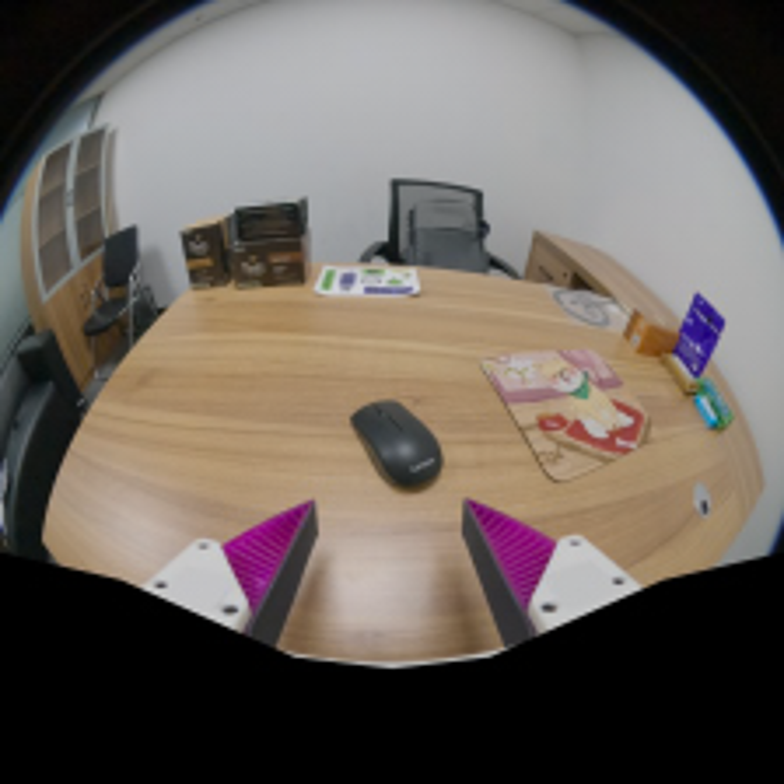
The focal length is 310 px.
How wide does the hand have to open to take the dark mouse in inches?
2.2 inches
